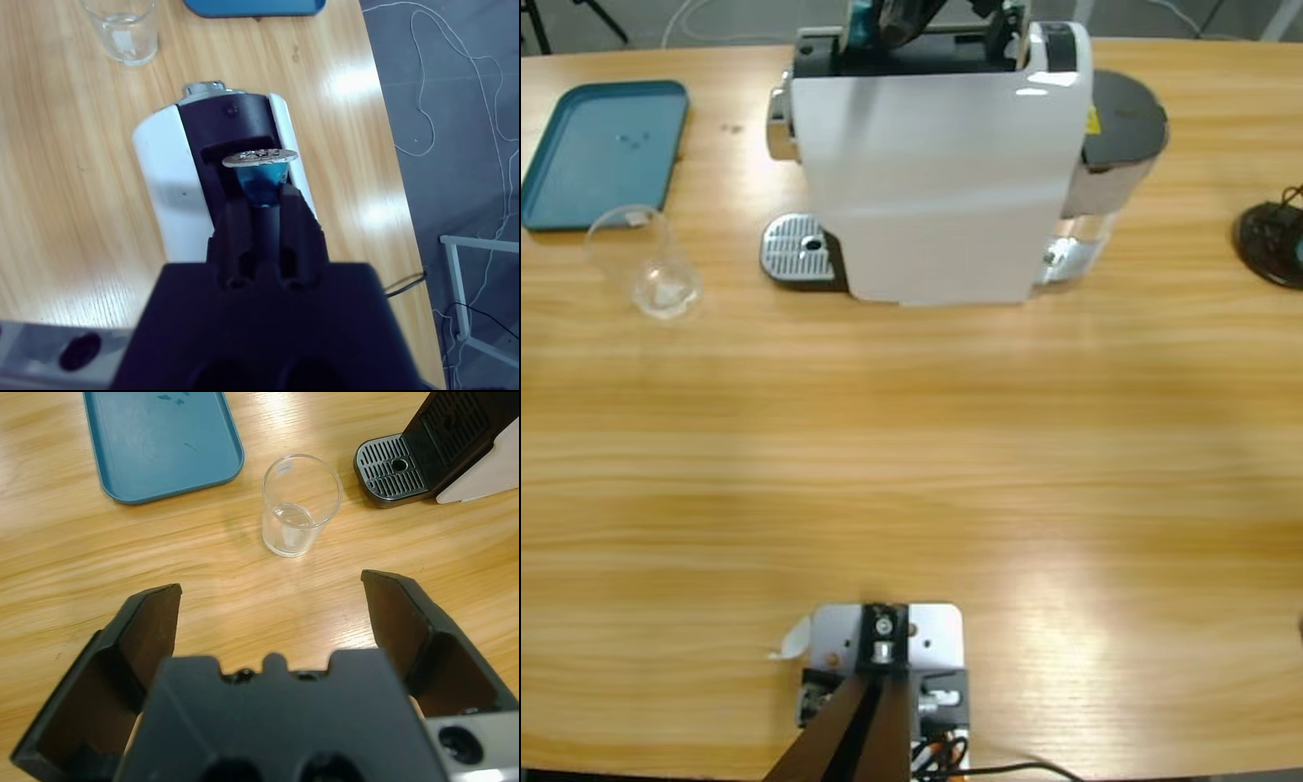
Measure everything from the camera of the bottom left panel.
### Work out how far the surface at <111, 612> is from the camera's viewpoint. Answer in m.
0.275 meters

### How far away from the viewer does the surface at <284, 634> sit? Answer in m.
0.277 meters

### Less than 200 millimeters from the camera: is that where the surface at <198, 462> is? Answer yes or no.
no

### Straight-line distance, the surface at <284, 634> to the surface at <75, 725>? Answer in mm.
228 millimeters

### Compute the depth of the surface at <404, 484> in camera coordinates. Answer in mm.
297 millimeters

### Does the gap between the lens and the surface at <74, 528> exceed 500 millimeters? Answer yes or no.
no

